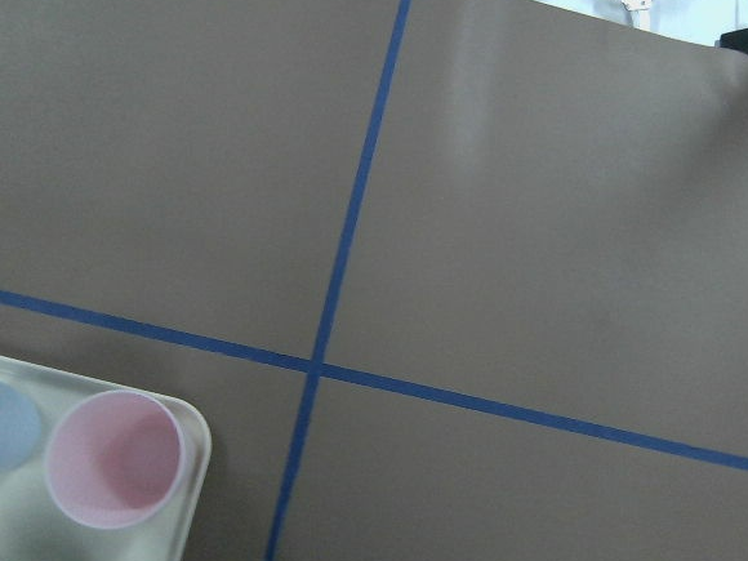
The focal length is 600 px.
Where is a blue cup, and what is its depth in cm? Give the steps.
Location: (18, 412)
Edges: (20, 393), (20, 464)
Size in pixels = 464 - 393 = 71 px
True size: about 4.8 cm
Distance from the camera = focal length * true size / size in pixels = 600 * 4.8 / 71 = 40.6 cm
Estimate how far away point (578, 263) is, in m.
0.512
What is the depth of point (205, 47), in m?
0.529
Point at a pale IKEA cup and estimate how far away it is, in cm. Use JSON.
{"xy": [119, 459], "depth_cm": 40.9}
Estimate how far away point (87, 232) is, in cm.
46.6
